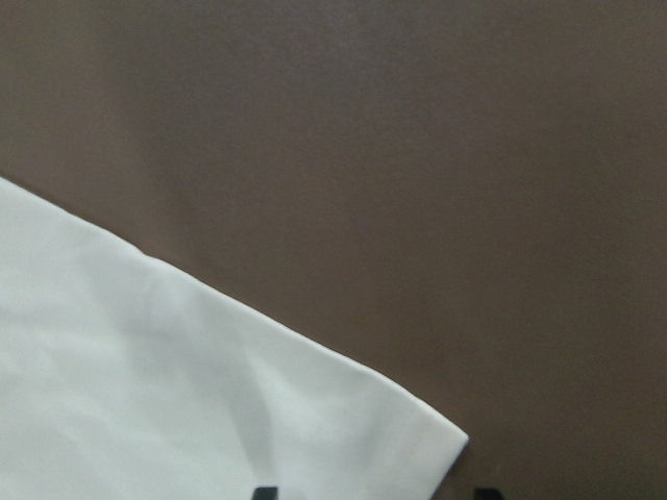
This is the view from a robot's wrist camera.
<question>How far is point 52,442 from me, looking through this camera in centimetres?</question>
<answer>18.1 centimetres</answer>
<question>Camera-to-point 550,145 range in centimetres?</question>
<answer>15.0 centimetres</answer>
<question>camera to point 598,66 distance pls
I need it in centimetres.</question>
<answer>14.7 centimetres</answer>
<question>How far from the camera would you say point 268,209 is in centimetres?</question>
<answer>16.4 centimetres</answer>
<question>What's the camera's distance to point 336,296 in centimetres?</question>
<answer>16.3 centimetres</answer>
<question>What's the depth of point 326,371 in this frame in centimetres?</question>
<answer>16.3 centimetres</answer>
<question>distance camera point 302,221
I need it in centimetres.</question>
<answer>16.3 centimetres</answer>
